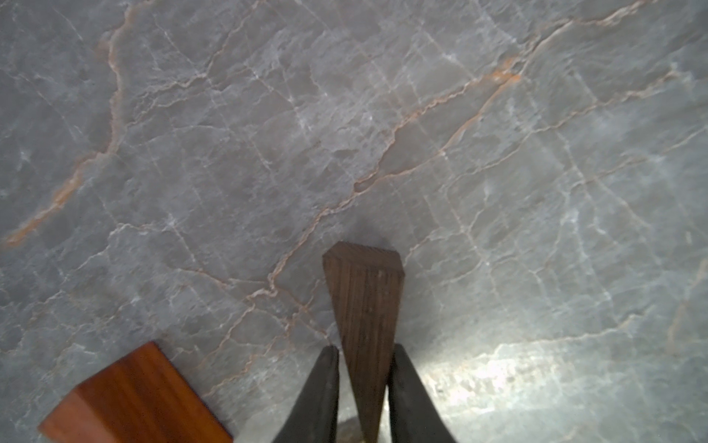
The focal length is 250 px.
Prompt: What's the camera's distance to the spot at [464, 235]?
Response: 9.9 centimetres.

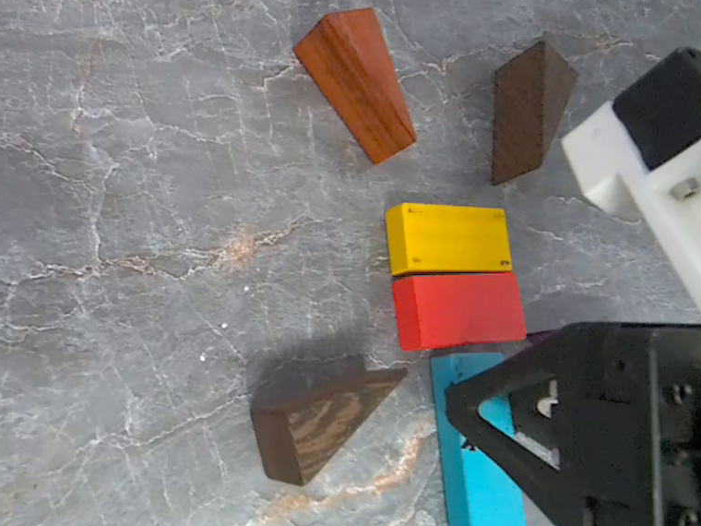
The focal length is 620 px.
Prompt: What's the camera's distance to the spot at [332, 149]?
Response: 30.0 centimetres.

